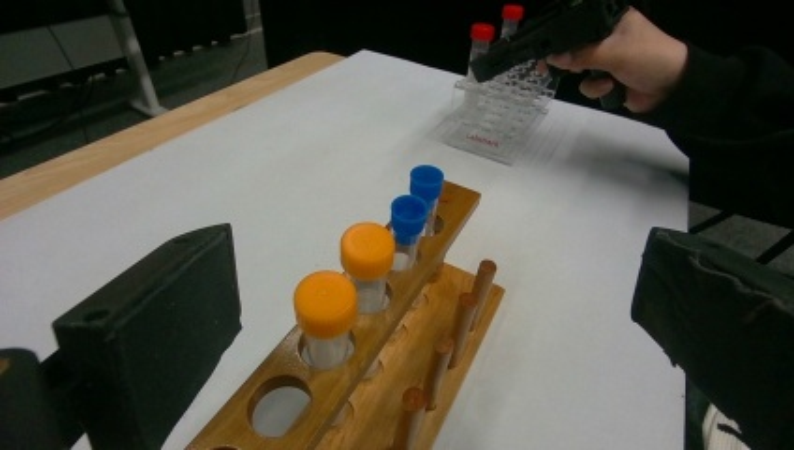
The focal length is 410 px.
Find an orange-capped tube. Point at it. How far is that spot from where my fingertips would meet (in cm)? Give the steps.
Where the fingertips would meet: at (431, 252), depth ≈ 11.4 cm
Orange-capped tube: at (326, 310), depth ≈ 13.0 cm
Forward = object depth - fingertip depth = 13.0 - 11.4 = 1.6 cm
Right of the fingertips ≈ -3.2 cm
Down from the fingertips ≈ 1.9 cm
Straight-line distance = √(forward² + right² + down²) = √(1.6² + (-3.2)² + 1.9²) = 4.1 cm
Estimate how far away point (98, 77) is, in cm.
189.3
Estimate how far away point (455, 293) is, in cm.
28.1
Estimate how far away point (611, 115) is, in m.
0.55
